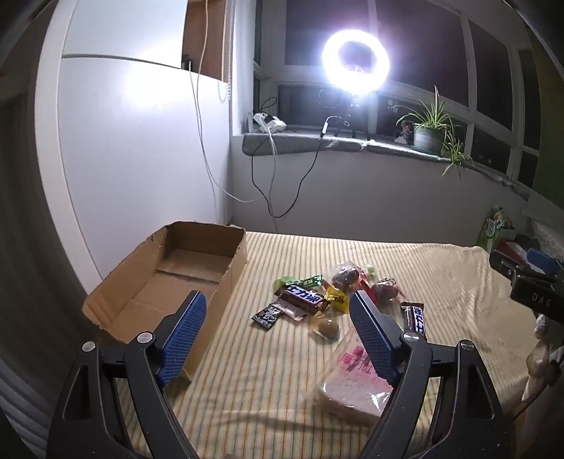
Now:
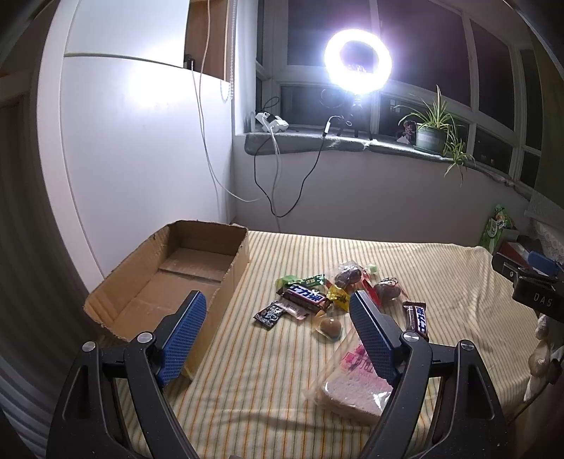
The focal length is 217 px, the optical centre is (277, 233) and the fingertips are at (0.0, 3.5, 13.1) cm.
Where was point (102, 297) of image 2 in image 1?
[99, 299]
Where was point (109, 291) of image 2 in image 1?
[107, 293]
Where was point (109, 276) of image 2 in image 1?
[107, 278]
